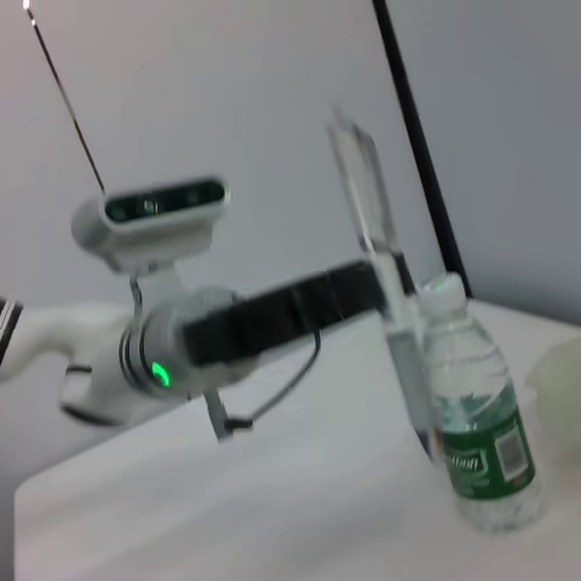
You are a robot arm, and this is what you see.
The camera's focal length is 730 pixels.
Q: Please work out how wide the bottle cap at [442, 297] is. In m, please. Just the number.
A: 0.028
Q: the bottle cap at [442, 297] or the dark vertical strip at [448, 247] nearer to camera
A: bottle cap
